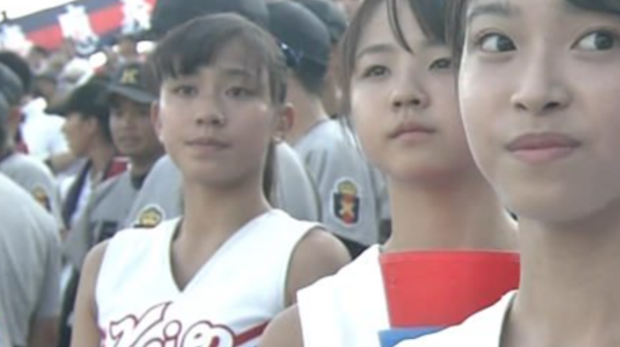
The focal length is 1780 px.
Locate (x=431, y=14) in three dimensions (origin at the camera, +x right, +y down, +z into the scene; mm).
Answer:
(189, -248, 2770)

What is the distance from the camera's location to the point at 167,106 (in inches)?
143

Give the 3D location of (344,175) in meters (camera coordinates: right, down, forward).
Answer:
(0.10, 0.01, 5.37)

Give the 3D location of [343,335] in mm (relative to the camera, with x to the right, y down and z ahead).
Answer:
(49, 238, 2609)

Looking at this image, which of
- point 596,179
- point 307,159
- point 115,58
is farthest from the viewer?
point 115,58

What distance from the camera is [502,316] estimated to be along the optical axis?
1.92 m

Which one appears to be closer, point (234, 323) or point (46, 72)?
point (234, 323)

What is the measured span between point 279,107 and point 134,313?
589 millimetres

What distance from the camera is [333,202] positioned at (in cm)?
531

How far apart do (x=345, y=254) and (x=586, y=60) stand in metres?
1.66

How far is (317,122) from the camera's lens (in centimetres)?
577

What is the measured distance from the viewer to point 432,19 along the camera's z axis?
2766mm

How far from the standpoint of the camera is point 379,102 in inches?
110

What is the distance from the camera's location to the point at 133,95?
6205 millimetres

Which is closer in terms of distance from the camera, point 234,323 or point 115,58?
point 234,323

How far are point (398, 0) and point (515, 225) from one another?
0.41m

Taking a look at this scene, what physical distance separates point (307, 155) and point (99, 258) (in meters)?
2.04

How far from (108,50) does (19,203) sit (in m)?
10.5

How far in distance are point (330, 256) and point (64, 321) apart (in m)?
2.93

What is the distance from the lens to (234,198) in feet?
11.5

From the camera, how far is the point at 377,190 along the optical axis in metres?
5.53

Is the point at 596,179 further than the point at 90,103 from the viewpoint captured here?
No

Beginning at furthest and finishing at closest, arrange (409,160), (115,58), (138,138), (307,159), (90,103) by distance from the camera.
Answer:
(115,58) → (90,103) → (138,138) → (307,159) → (409,160)
